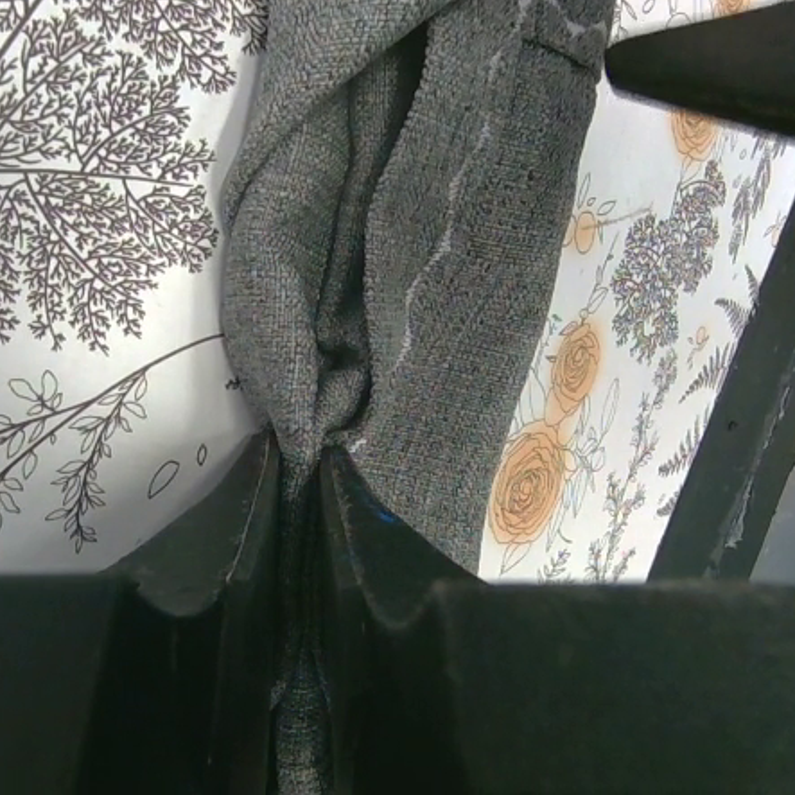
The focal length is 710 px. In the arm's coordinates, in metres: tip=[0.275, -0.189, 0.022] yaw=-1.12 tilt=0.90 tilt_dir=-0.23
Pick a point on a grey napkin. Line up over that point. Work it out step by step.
Grey napkin: at (401, 185)
Where the gripper would land: (279, 447)
Error right in the image ≈ 0.009 m
Error up in the image ≈ 0.056 m
Image right, in the arm's axes = (cos(yaw), sin(yaw)) = (cos(-1.12), sin(-1.12)) = (0.436, -0.900)
Image up, in the arm's axes = (-sin(yaw), cos(yaw)) = (0.900, 0.436)
Move = error right * image right + error up * image up = 0.009 * (0.436, -0.900) + 0.056 * (0.900, 0.436) = (0.054, 0.016) m
Goal = tip + move = (0.275, -0.189) + (0.054, 0.016) = (0.329, -0.173) m
Distance to move = sqrt(0.054^2 + 0.016^2) = 0.056 m
Lined up before the move (within 0.02 m)? 0.056 >= 0.02, so no
